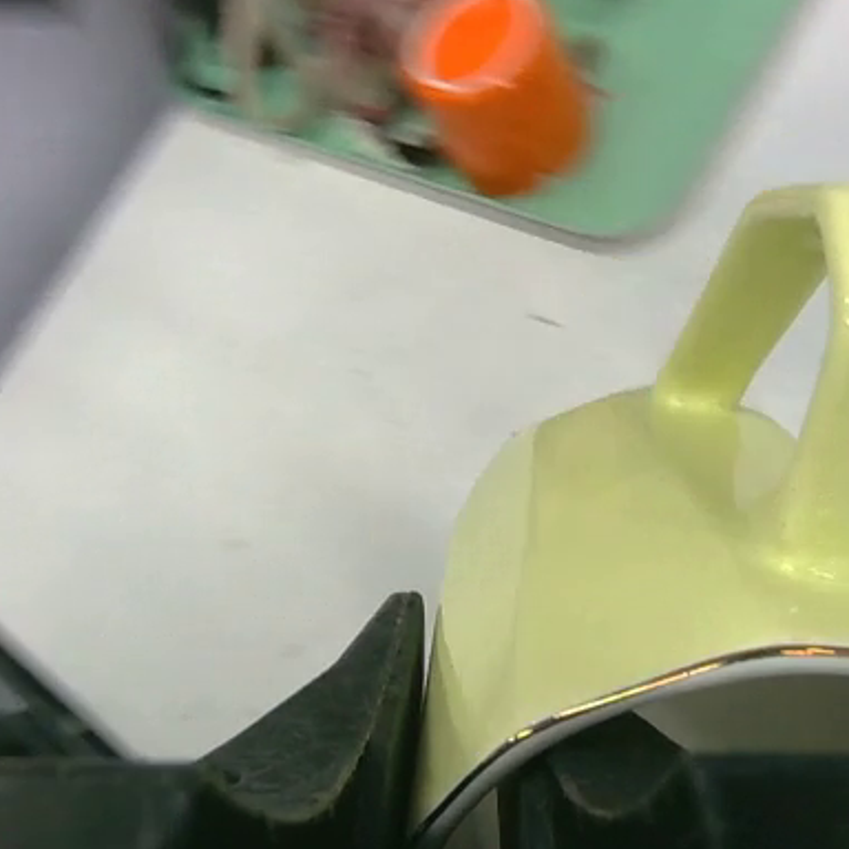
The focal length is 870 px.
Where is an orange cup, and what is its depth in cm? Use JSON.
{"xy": [487, 67], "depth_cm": 46.4}
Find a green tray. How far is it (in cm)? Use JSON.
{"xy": [688, 43], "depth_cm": 52.4}
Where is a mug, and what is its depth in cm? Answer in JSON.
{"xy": [693, 564], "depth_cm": 9.3}
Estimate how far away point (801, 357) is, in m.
0.442
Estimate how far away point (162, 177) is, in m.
0.675
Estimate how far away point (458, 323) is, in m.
0.528
